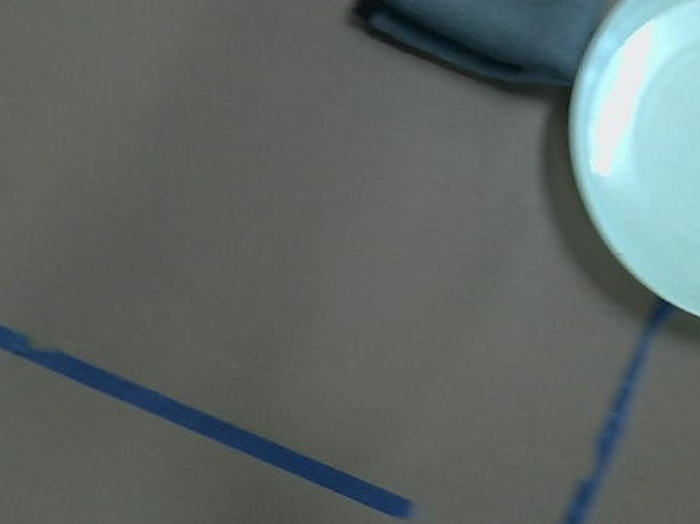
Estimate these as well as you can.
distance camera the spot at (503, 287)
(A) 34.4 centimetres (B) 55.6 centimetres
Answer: (A) 34.4 centimetres
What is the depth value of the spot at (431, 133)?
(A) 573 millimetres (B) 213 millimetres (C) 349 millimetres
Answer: (C) 349 millimetres
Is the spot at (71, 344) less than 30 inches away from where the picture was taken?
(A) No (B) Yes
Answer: (B) Yes
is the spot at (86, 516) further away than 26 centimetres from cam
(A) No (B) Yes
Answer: (B) Yes
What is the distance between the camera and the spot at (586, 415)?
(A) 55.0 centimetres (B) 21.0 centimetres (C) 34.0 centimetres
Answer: (C) 34.0 centimetres
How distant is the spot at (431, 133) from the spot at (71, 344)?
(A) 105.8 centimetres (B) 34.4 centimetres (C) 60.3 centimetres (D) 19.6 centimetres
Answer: (D) 19.6 centimetres
